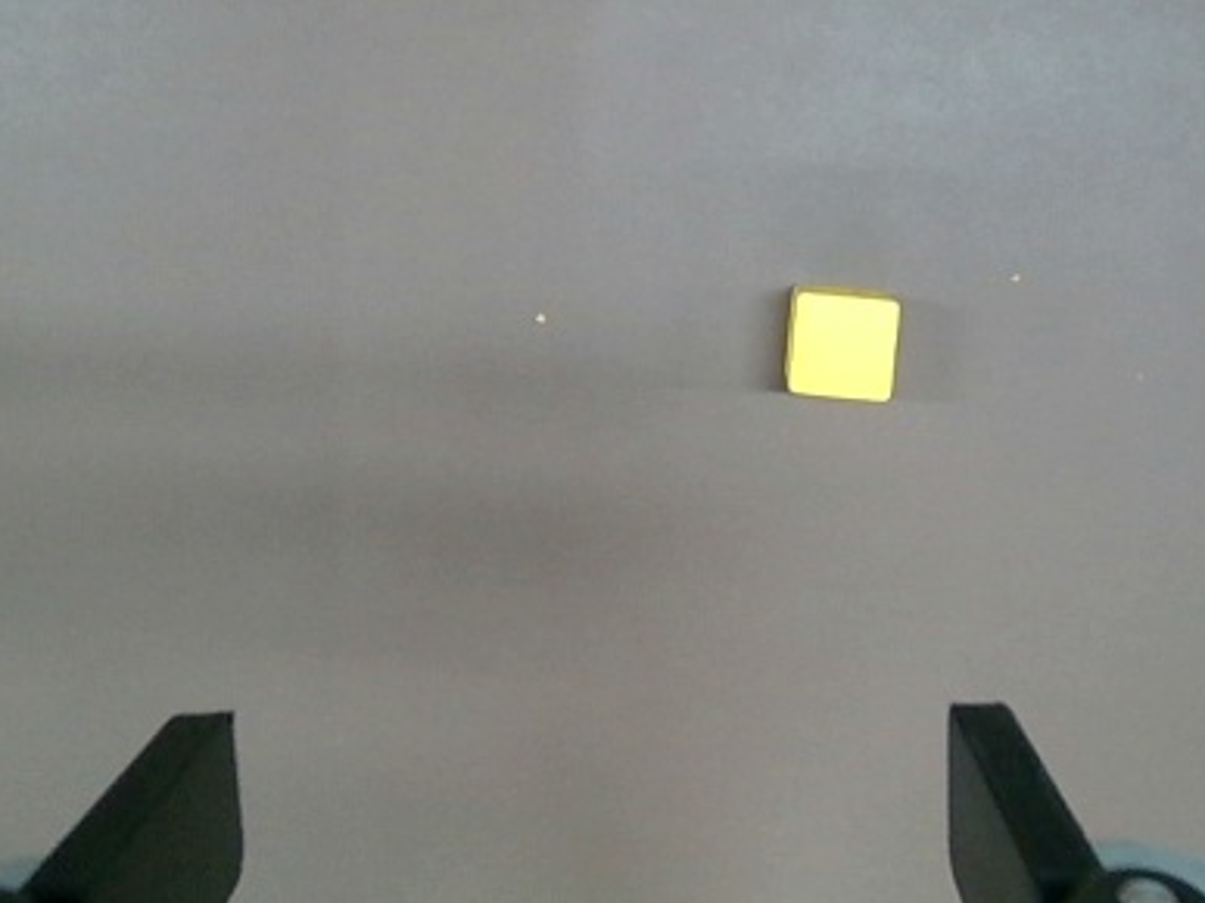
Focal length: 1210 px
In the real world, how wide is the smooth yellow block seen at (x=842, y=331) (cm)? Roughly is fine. Somewhere near 5 centimeters.
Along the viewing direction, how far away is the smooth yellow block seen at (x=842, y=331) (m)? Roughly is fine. 0.58 meters from the camera.
